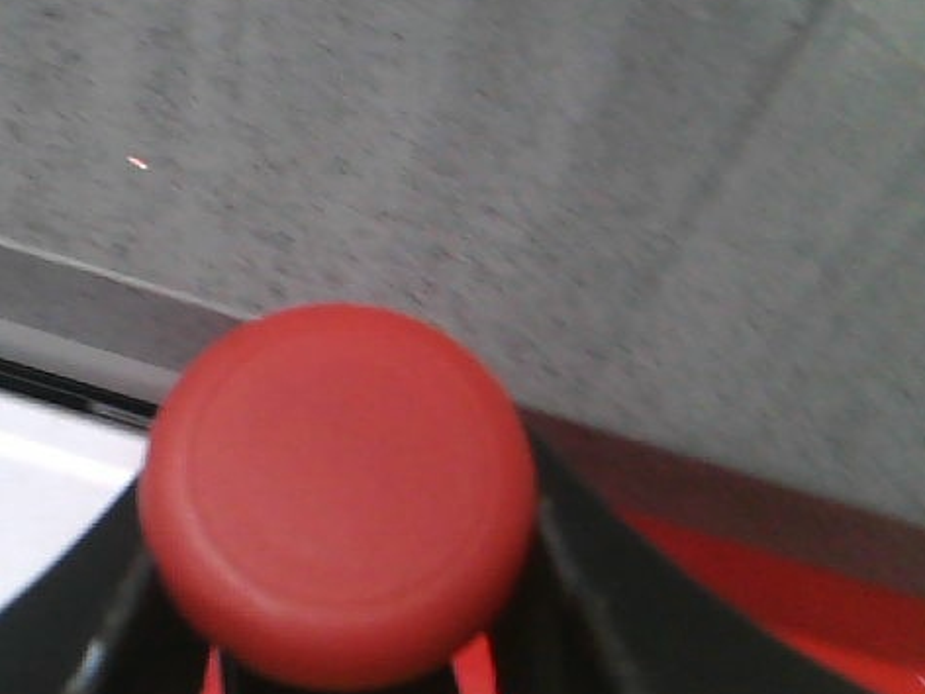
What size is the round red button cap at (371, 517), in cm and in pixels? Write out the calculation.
Real span ≈ 3.4 cm
Edges: (178, 383), (500, 606)
Span in the image = √((500 - 178)² + (606 - 383)²) = 392 px
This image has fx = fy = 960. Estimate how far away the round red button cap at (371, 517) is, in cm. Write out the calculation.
Distance from the camera = focal length · real span / span in the image = 960 · 3.4 / 392 = 8.3 cm
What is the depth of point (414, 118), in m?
0.434
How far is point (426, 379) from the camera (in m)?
0.089
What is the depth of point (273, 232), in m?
0.359
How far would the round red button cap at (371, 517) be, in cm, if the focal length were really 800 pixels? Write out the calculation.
Distance from the camera = focal length · real span / span in the image = 800 · 3.4 / 392 = 6.9 cm
